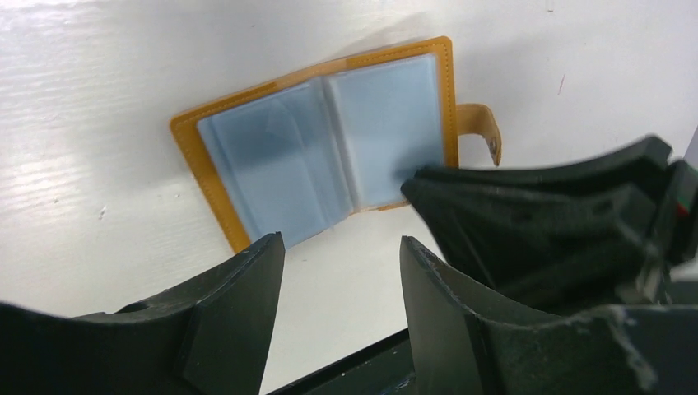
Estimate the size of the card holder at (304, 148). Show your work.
Physical span ≈ 16.5 cm
Edge pixels: (203, 192), (452, 97)
Span in the image = √((452 − 203)² + (192 − 97)²) = 267 px
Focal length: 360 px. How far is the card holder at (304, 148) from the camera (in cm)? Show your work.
Depth = focal length × physical span / span in the image = 360 × 16.5 / 267 = 22.2 cm
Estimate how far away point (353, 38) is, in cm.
20.2
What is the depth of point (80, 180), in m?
0.169
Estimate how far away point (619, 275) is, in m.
0.127
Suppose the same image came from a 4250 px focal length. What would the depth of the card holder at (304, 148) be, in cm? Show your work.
Depth = focal length × physical span / span in the image = 4250 × 16.5 / 267 = 262.6 cm
